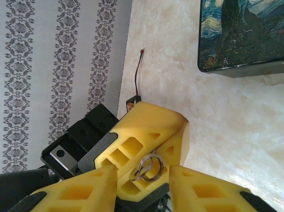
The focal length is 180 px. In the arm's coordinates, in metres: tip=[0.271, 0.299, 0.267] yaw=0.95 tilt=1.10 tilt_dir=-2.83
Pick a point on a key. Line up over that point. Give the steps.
Key: at (133, 176)
Going straight down, the gripper lands at: (159, 170)
Error right in the picture: about -0.013 m
Error up in the picture: about -0.004 m
Picture right, in the arm's axes = (cos(yaw), sin(yaw)) = (cos(0.95), sin(0.95)) = (0.582, 0.813)
Picture up, in the arm's axes = (-sin(yaw), cos(yaw)) = (-0.813, 0.582)
Move = error right * picture right + error up * picture up = -0.013 * (0.582, 0.813) + (-0.004) * (-0.813, 0.582) = (-0.004, -0.013) m
Target = tip + move = (0.271, 0.299) + (-0.004, -0.013) = (0.267, 0.286) m
Distance to move = sqrt((-0.004)^2 + (-0.013)^2) = 0.014 m
Lined up before the move (within 0.02 m)? 0.014 < 0.02, so yes
